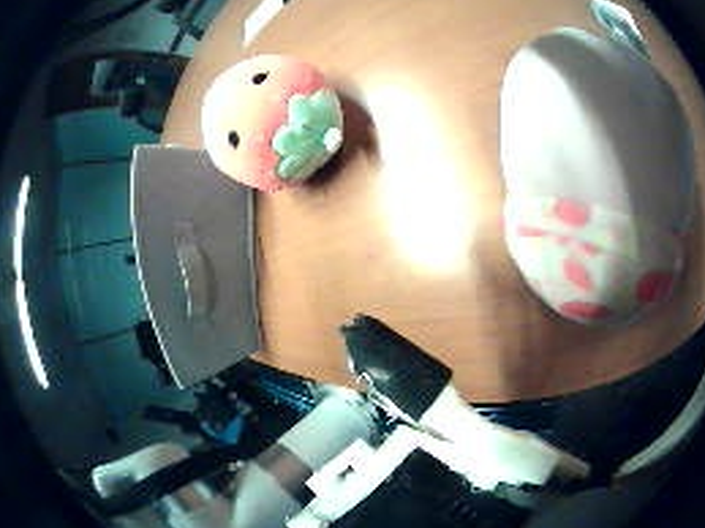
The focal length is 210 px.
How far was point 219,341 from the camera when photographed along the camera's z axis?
26.9 centimetres

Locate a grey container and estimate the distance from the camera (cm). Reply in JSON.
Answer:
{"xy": [194, 265], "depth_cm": 21.5}

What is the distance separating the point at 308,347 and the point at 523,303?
0.818ft

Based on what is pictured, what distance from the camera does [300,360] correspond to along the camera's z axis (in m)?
0.289

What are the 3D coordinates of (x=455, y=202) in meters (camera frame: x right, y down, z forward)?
(0.073, -0.043, 0.131)

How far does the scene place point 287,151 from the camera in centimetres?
12.3

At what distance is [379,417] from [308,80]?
0.393 meters

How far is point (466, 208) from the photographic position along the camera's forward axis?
127mm

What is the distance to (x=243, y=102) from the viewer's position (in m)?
0.098

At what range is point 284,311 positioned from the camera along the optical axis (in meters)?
0.278

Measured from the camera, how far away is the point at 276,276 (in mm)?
269

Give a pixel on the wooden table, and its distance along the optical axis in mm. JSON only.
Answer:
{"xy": [423, 219], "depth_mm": 146}

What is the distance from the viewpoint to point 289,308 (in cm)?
26.9

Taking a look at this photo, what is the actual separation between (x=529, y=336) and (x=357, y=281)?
154 millimetres

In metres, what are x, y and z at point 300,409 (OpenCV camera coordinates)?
(-0.122, 0.337, 0.409)

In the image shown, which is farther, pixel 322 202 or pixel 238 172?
pixel 322 202

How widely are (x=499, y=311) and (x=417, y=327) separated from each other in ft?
0.227

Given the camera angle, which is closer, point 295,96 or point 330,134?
point 295,96

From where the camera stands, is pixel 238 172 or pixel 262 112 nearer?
pixel 262 112
